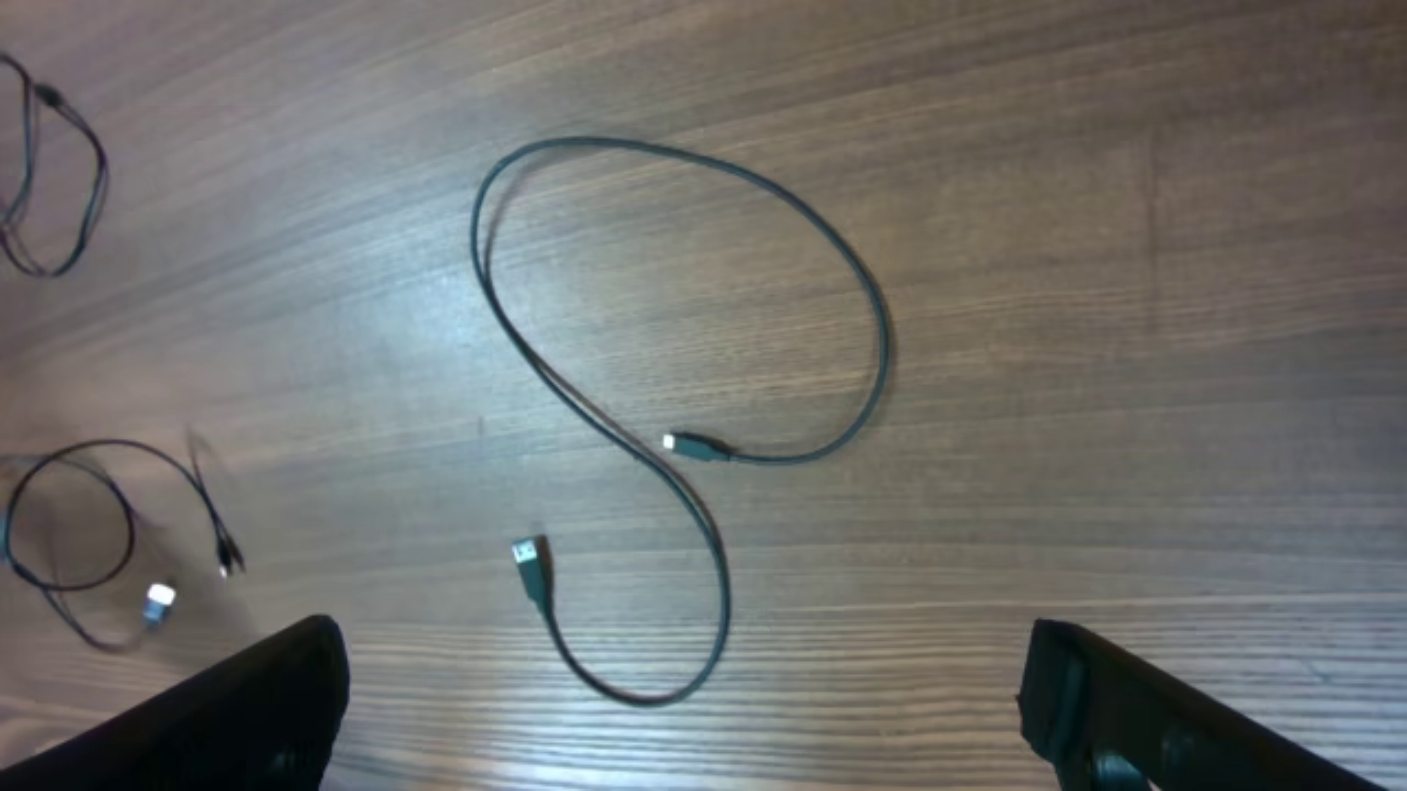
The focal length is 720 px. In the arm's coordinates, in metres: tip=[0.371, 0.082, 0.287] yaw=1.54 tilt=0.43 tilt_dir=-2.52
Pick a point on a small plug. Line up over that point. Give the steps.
Small plug: pixel (695, 447)
Where the gripper would land: (850, 411)
Error right in the image: about -0.085 m
Error up in the image: about -0.024 m
Image right, in the arm's axes = (cos(yaw), sin(yaw)) = (cos(1.54), sin(1.54)) = (0.031, 1.000)
Image up, in the arm's axes = (-sin(yaw), cos(yaw)) = (-1.000, 0.031)
Move = error right * image right + error up * image up = -0.085 * (0.031, 1.000) + (-0.024) * (-1.000, 0.031) = (0.021, -0.086) m
Goal = tip + move = (0.371, 0.082) + (0.021, -0.086) = (0.392, -0.004) m
Distance to move = sqrt(0.021^2 + (-0.086)^2) = 0.089 m
Already lined up (within 0.02 m)? 0.089 >= 0.02, so no
